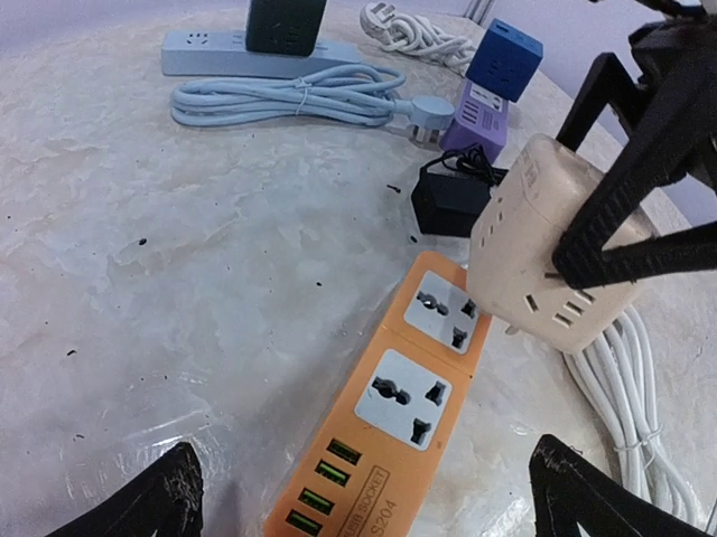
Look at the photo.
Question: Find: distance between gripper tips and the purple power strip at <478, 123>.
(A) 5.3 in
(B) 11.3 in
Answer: B

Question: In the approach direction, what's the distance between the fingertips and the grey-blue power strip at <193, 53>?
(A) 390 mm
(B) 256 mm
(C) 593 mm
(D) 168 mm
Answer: B

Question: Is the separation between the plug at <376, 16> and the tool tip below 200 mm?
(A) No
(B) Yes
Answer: A

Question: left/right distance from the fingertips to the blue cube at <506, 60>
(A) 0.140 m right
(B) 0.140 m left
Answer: A

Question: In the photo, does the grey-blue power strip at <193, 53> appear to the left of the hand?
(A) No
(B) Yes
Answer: B

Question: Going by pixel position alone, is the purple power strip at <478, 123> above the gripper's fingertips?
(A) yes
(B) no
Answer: A

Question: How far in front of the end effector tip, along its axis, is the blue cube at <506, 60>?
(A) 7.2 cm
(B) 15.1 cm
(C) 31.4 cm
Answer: C

